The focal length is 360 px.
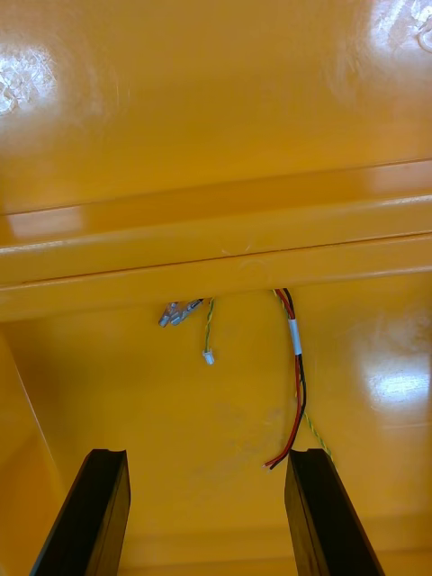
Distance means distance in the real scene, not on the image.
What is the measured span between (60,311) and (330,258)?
106 mm

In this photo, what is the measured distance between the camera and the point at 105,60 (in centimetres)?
16.3

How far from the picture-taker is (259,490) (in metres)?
0.27

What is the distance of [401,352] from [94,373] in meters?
0.20

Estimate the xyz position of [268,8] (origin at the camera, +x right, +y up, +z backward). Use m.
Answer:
(0.027, 0.123, -0.155)

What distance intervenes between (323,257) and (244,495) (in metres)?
0.22

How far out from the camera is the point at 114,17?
0.16 m

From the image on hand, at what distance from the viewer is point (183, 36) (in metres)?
0.16

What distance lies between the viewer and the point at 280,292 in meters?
0.20

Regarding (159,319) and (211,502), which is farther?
(211,502)

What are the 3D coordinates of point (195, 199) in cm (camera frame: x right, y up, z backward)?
(-0.6, 4.0, -16.1)

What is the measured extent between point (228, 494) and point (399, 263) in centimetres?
22.2

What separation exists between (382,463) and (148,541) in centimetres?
19.6

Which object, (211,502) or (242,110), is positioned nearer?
(242,110)

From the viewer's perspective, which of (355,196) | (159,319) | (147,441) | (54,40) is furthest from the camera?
(147,441)

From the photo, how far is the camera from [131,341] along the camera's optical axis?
0.22m

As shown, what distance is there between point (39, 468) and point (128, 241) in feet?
0.66

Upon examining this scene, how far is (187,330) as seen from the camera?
0.22 m

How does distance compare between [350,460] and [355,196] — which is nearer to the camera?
[355,196]

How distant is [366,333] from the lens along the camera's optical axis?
0.22 meters

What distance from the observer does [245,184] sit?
0.580 feet

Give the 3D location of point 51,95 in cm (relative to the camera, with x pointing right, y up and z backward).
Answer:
(-7.5, 9.2, -16.8)

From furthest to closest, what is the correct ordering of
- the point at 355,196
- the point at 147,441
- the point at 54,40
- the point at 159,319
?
1. the point at 147,441
2. the point at 159,319
3. the point at 54,40
4. the point at 355,196
